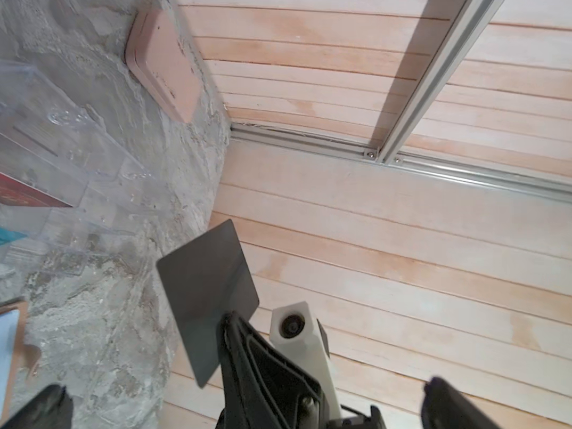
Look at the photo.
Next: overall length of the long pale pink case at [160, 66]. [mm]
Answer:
about 154 mm
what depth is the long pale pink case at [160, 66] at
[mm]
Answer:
about 421 mm
